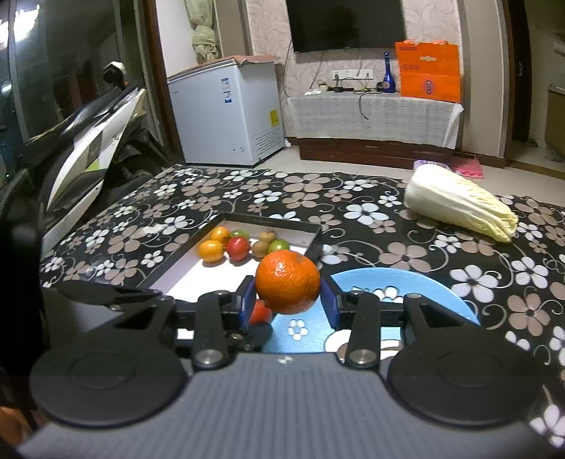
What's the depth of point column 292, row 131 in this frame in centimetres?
Estimated at 236 cm.
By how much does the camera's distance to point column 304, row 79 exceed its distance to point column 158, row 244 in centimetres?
by 164 cm
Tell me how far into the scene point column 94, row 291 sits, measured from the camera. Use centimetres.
About 14 cm from the camera.
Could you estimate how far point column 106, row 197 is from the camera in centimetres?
About 105 cm from the camera.
